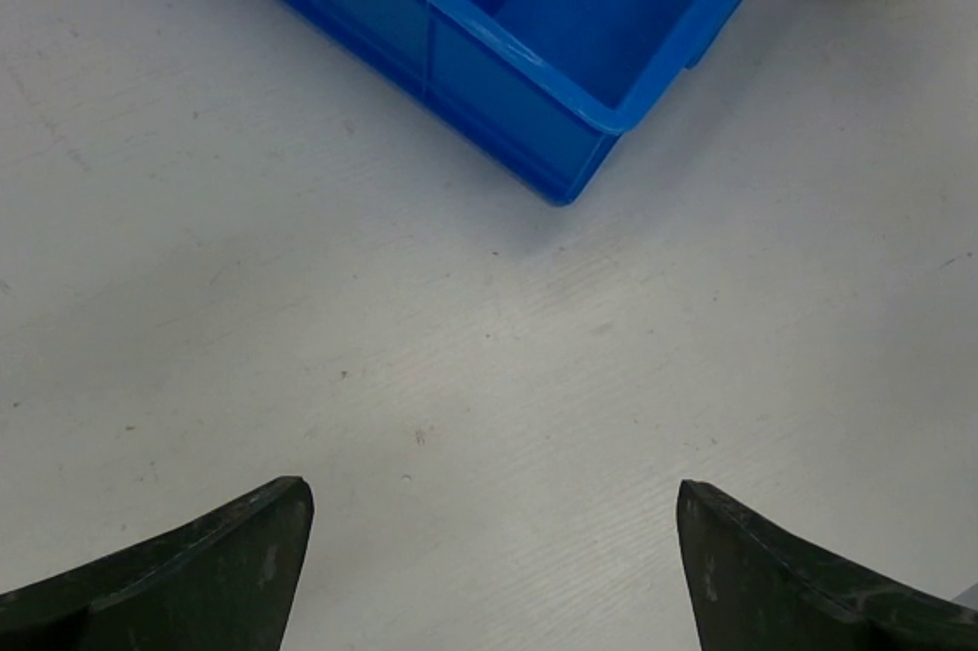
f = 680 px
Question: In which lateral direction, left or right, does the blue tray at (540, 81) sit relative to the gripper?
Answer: right

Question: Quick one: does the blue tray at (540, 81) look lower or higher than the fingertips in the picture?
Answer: higher

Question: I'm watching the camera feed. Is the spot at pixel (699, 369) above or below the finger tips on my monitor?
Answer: above

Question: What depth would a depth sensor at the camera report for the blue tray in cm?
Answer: ~25 centimeters

